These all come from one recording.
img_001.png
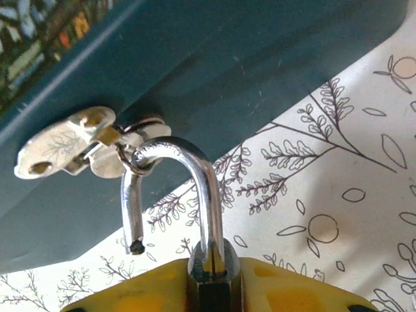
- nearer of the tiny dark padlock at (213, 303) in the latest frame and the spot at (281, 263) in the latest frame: tiny dark padlock at (213, 303) in the latest frame
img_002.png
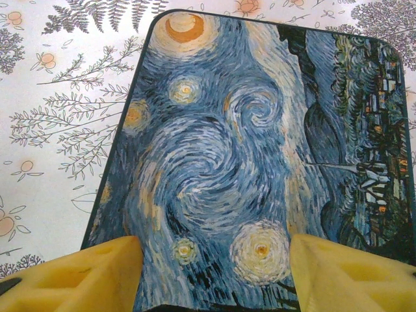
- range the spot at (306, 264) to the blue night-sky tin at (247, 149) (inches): 4.6
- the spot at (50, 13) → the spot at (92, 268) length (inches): 9.9
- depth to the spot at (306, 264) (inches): 3.0
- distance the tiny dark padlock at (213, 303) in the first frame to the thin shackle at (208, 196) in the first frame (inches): 0.9
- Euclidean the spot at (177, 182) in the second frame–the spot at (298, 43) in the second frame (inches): 6.4
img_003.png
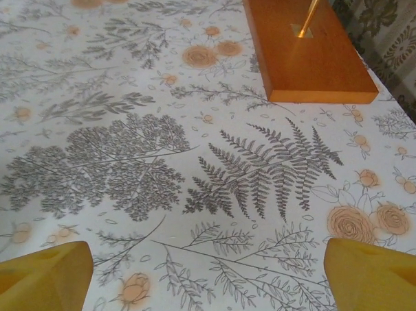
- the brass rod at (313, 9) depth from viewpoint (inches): 12.3
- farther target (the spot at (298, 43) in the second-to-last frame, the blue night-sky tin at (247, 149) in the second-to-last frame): spot at (298, 43) in the second-to-last frame
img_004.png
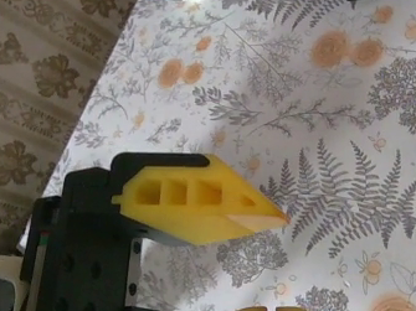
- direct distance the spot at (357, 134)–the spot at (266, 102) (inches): 4.3
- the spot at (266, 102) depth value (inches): 18.8
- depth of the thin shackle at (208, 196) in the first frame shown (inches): 2.7
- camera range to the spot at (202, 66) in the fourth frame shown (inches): 22.2
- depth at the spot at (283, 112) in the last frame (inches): 18.1
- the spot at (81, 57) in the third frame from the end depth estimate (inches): 8.4
